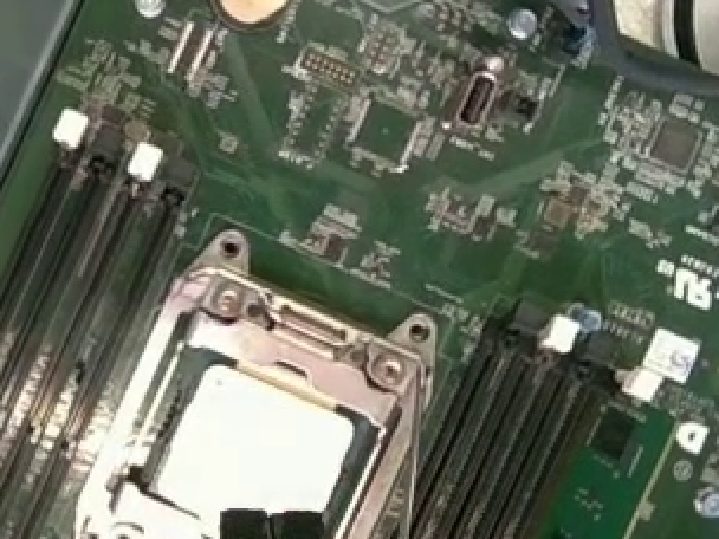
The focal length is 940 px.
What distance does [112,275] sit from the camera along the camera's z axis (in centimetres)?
24.5

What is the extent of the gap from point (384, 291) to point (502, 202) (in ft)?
0.13

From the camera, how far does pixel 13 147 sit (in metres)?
0.24

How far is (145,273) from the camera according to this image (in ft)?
0.81

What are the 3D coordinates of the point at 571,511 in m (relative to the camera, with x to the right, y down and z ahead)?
(0.053, 0.061, 0.257)

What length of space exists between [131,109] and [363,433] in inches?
4.18

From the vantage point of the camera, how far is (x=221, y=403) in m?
0.25

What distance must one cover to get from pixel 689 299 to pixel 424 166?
0.08 metres

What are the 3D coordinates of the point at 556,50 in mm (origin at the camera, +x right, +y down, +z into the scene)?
(53, -60, 262)

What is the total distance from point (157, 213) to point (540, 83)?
0.11 meters

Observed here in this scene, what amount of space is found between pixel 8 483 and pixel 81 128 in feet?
0.32

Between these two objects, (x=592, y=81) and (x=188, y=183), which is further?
(x=592, y=81)

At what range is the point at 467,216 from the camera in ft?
0.86

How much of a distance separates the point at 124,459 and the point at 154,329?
0.04 m

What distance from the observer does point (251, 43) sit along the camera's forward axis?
248mm

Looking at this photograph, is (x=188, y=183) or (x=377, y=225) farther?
(x=377, y=225)

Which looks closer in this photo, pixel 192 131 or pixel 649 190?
pixel 192 131

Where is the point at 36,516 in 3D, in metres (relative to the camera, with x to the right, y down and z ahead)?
(-0.087, 0.067, 0.248)

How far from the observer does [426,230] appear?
0.26 metres

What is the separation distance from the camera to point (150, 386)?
0.818ft

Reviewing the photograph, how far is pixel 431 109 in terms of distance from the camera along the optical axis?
25.8 cm
